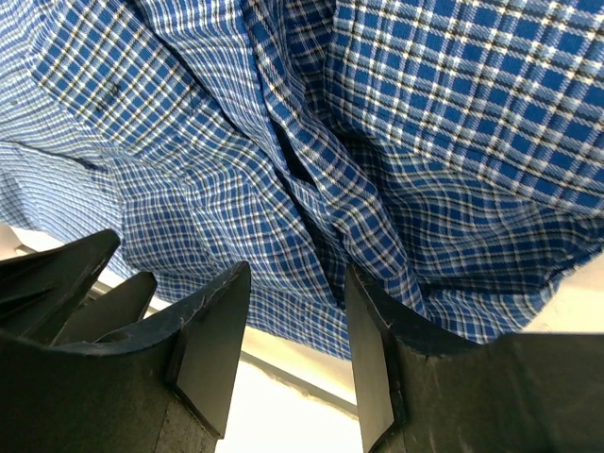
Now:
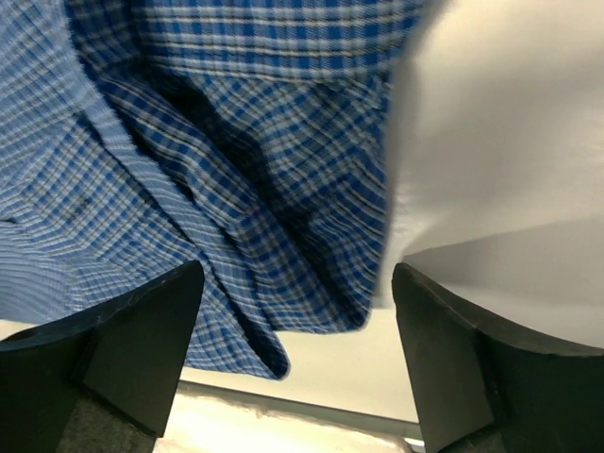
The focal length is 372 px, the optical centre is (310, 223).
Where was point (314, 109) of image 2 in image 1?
[518, 215]
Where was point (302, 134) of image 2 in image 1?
[487, 227]
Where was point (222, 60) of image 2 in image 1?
[435, 143]
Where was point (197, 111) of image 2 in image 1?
[365, 162]
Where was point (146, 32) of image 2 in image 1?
[342, 75]
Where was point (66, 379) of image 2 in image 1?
on the gripper
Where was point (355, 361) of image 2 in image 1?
hidden
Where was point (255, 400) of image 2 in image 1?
[297, 380]
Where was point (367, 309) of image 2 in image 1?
hidden
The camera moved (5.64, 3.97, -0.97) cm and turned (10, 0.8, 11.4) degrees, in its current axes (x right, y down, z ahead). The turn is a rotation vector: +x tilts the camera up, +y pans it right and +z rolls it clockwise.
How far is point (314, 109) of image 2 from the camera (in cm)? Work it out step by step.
In image 1: (518, 215)
Lens distortion: small
Corrected for the turn = (518, 215) rotated by (-10, -0.8, -11.4) degrees = (512, 239)
Parallax in x = 512 - 314 = 198 px
Pixels from centre = 512 - 310 = 202 px
Depth = (focal length × move right - pixels from centre × move ahead) / parallax = (372 × 5.64 - 202 × (-0.97)) / 198 = (2098.08 - (-195.94)) / 198 = 2294.02 / 198 = 11.6 cm
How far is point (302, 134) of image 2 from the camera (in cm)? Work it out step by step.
In image 1: (487, 227)
Lens distortion: small
Corrected for the turn = (487, 227) rotated by (-10, -0.8, -11.4) degrees = (486, 257)
Parallax in x = 486 - 302 = 184 px
Pixels from centre = 486 - 310 = 176 px
Depth = (focal length × move right - pixels from centre × move ahead) / parallax = (372 × 5.64 - 176 × (-0.97)) / 184 = (2098.08 - (-170.72)) / 184 = 2268.8 / 184 = 12.3 cm
